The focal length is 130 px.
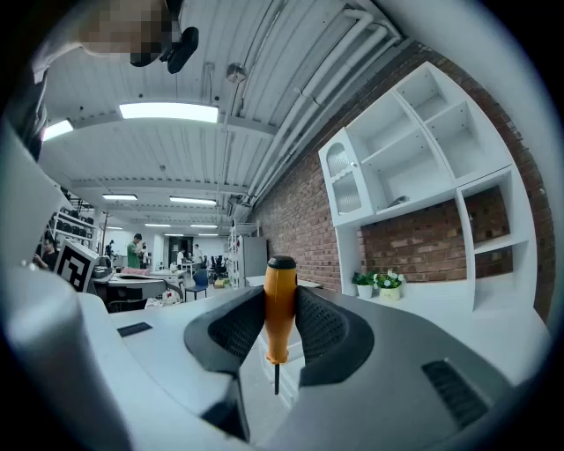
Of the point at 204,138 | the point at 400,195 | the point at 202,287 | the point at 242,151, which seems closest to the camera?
the point at 400,195

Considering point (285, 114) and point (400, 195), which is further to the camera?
point (285, 114)

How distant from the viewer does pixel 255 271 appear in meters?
2.515

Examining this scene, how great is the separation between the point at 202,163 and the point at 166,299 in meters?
2.451

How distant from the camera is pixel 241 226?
10.786 feet

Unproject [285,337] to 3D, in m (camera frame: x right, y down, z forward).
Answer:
(0.004, 0.104, 0.098)

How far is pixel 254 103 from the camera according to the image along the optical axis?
52.90 inches

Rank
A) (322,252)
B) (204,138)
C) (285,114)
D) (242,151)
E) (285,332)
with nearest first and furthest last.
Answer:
(285,332) < (322,252) < (285,114) < (204,138) < (242,151)

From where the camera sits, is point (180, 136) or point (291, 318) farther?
point (180, 136)

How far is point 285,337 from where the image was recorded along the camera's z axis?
0.098m

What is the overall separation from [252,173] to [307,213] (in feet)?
5.890

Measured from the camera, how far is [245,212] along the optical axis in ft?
13.608

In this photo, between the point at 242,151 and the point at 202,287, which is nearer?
the point at 242,151

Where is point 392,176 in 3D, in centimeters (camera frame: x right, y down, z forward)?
(73.9, -30.9, 70.7)

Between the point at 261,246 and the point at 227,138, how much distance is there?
82.03 inches

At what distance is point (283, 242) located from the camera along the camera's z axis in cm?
221.7

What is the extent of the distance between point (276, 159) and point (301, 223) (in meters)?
1.054

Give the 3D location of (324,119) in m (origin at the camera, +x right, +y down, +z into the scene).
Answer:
(0.513, -1.233, 1.305)

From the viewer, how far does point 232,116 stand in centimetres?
143.8

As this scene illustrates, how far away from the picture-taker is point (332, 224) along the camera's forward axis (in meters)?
1.286

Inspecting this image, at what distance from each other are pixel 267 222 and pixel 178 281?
2.187m

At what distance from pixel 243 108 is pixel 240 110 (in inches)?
2.12

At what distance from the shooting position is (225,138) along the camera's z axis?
1.773 metres
